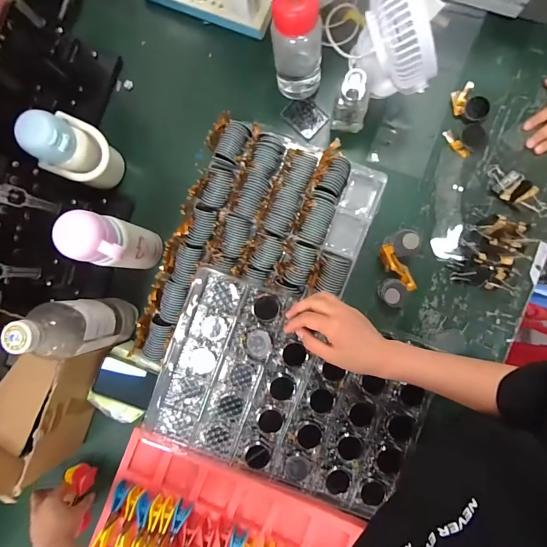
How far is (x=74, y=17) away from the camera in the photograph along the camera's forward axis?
0.629 metres

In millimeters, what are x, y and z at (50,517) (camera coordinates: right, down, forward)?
(-360, 395, 548)

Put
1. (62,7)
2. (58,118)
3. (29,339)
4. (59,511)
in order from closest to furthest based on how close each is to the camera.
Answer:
(29,339) < (58,118) < (59,511) < (62,7)

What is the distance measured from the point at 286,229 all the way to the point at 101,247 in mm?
287

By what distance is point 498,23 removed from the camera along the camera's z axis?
58.9cm

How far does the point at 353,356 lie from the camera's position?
1.302 ft

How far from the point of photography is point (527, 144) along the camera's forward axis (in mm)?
579

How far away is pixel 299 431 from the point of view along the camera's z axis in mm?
567

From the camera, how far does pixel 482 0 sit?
1.839 ft

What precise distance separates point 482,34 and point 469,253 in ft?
1.258

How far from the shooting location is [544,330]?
113.3 cm

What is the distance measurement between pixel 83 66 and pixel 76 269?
0.376 meters

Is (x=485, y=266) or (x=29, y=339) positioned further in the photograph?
(x=485, y=266)

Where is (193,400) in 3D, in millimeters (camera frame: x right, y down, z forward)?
(-134, 212, 566)

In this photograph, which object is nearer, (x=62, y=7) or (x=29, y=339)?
(x=29, y=339)

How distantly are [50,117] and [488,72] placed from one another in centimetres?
71.2

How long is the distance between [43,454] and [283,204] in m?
0.559

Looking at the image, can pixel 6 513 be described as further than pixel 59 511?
Yes

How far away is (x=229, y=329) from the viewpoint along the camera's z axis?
545 mm

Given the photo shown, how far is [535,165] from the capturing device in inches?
22.86

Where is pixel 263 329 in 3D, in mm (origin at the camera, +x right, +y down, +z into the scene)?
(-16, 90, 548)

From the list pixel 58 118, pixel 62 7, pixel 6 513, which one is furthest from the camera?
pixel 6 513

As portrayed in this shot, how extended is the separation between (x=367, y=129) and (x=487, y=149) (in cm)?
20.8
